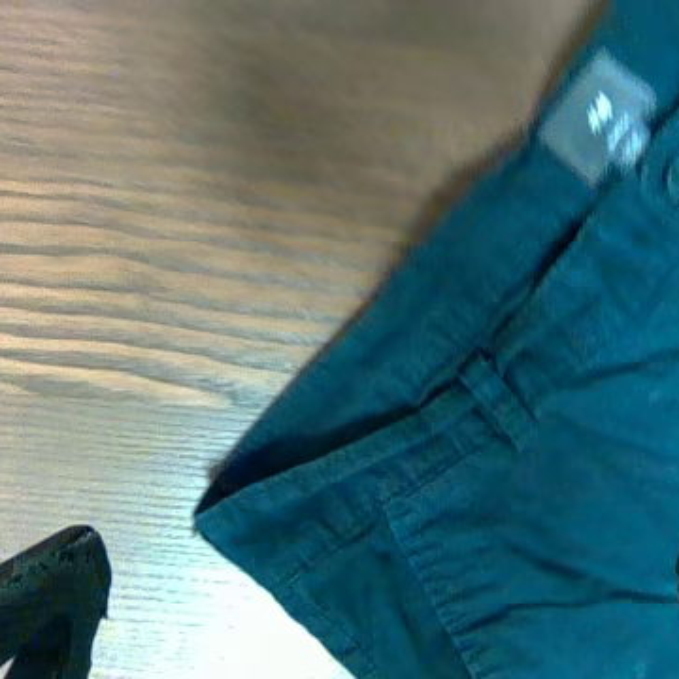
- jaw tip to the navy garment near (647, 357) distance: 0.184 metres
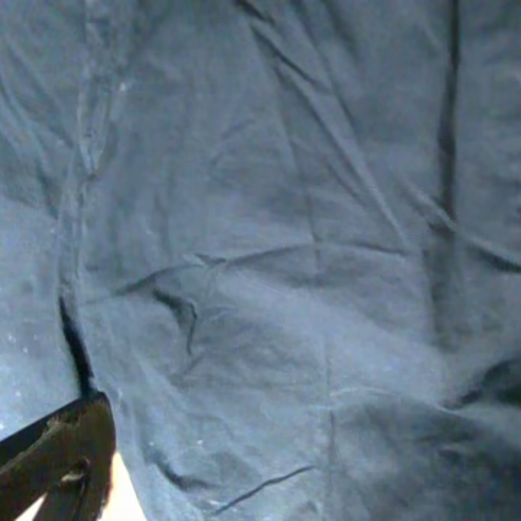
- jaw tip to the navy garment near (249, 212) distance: 0.168 metres
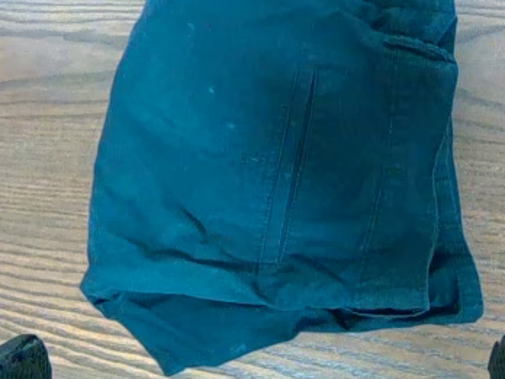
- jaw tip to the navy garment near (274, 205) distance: 0.224 metres
